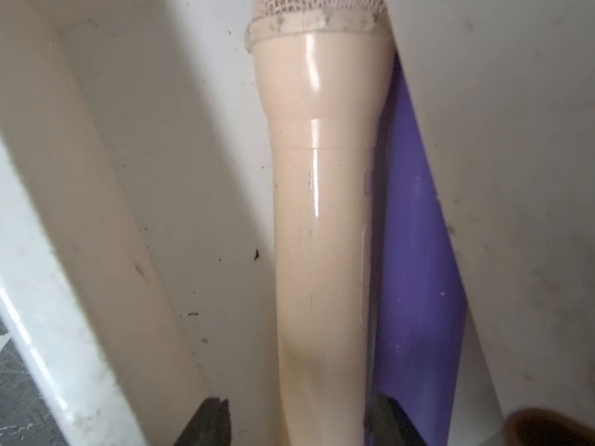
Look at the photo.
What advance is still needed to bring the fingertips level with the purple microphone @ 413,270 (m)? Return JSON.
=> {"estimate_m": 0.033}
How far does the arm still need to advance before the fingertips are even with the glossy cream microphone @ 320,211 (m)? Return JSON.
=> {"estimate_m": 0.031}
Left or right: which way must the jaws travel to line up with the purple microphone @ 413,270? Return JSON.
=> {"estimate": "right"}
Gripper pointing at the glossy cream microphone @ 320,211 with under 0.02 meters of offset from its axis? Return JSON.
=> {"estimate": false}
